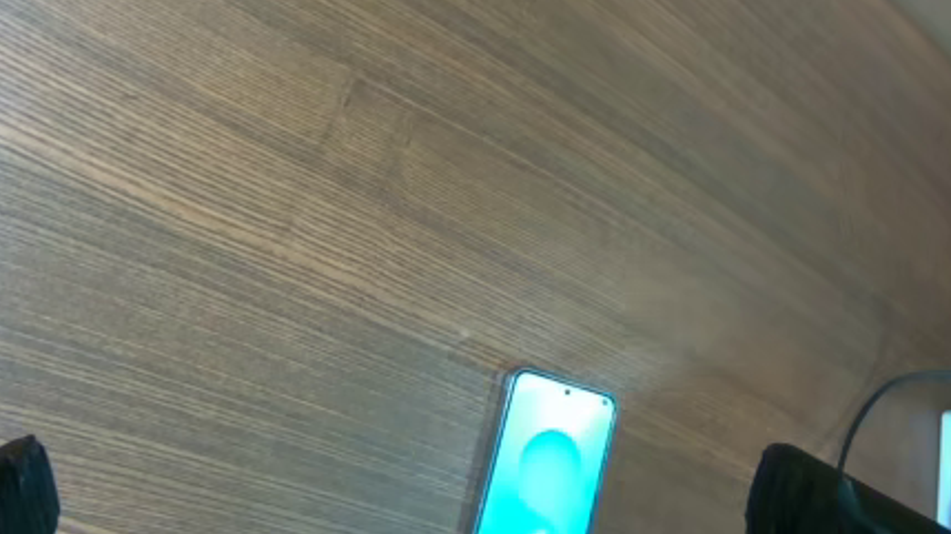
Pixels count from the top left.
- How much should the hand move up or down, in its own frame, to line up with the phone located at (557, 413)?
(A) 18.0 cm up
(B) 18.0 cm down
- B
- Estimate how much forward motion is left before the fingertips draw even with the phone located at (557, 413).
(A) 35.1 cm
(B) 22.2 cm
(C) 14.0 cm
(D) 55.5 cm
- B
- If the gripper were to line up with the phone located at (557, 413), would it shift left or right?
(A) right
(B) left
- A
